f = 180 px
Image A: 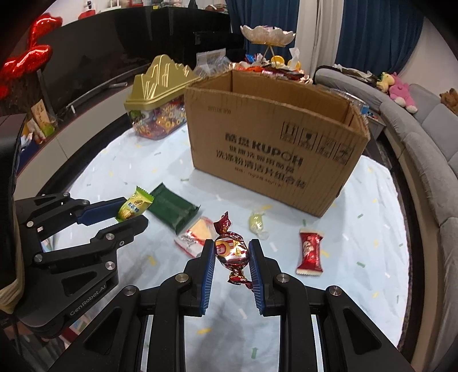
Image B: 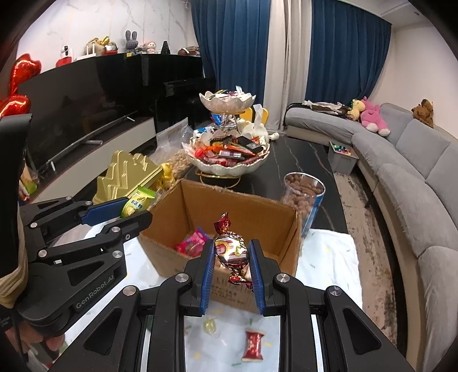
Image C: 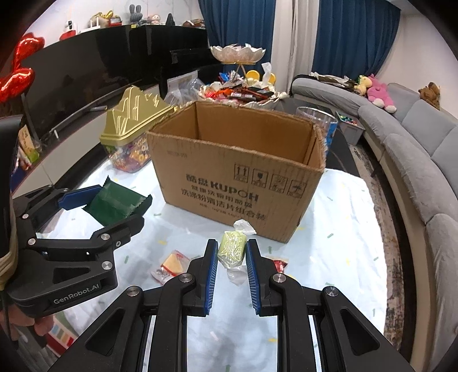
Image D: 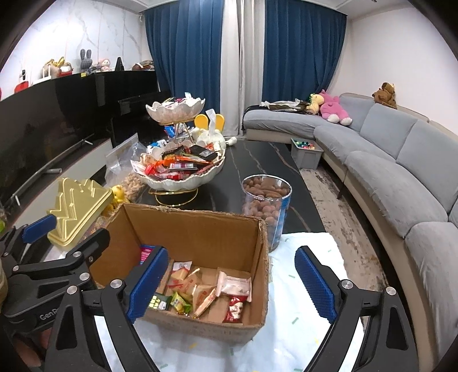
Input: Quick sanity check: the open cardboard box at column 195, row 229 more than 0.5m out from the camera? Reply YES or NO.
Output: NO.
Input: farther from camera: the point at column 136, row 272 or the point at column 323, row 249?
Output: The point at column 323, row 249.
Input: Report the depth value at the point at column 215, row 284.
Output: About 0.290m.
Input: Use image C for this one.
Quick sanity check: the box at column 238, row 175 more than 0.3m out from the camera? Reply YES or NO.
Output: NO.
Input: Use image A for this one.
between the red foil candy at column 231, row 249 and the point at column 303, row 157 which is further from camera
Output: The point at column 303, row 157.
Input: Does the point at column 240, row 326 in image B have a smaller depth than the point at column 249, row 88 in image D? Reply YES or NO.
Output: YES.
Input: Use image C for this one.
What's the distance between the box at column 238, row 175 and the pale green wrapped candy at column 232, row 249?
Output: About 0.106m.
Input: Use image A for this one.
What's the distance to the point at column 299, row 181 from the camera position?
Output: About 0.218m.
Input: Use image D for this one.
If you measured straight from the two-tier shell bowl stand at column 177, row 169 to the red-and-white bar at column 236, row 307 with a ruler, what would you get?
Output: About 0.355m.
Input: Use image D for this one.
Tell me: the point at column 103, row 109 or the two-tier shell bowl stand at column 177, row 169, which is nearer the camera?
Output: The two-tier shell bowl stand at column 177, row 169.
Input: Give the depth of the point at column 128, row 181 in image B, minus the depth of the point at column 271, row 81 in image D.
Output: -1.690m.
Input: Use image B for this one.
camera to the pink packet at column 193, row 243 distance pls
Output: About 0.345m.
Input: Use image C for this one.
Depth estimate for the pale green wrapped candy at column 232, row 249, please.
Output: About 0.114m.
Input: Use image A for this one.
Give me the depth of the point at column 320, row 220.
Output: About 0.247m.
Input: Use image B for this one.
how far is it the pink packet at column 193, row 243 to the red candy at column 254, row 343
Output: About 0.228m.
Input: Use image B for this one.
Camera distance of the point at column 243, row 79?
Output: About 2.086m.
